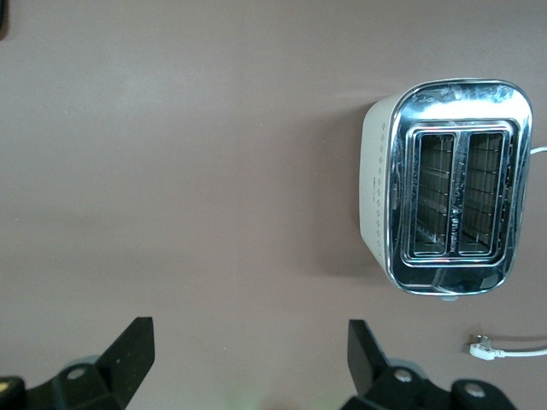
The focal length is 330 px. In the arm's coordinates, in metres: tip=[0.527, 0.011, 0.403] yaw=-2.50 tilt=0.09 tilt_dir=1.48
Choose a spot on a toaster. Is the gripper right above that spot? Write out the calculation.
Toaster: pixel (443, 168)
Where the gripper would land: (281, 197)
Gap right in the image ≈ 0.199 m
Gap up in the image ≈ 0.058 m
Image right, in the arm's axes = (cos(yaw), sin(yaw)) = (cos(-2.50), sin(-2.50)) = (-0.801, -0.598)
Image up, in the arm's axes = (-sin(yaw), cos(yaw)) = (0.598, -0.801)
Move = gap right × image right + gap up × image up = 0.199 × (-0.801, -0.598) + 0.058 × (0.598, -0.801) = (-0.125, -0.165) m
Target = tip + move = (0.527, 0.011) + (-0.125, -0.165) = (0.402, -0.154) m
Distance to move = √((-0.125)² + (-0.165)²) = 0.207 m
Lined up (within 0.02 m)? 0.207 ≥ 0.02, so no
